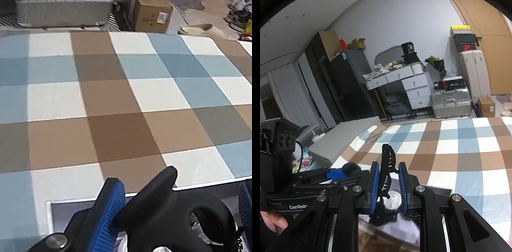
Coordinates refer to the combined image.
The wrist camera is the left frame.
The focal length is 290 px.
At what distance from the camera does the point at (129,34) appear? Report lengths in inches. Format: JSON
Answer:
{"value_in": 18.2}
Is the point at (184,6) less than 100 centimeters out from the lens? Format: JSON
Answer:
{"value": false}
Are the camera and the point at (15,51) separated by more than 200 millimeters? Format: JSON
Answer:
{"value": true}
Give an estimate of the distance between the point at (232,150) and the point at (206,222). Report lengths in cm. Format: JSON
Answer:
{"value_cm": 21.7}
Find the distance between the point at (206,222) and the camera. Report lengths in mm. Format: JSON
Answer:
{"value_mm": 106}
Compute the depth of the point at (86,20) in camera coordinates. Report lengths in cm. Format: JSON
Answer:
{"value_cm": 132.8}
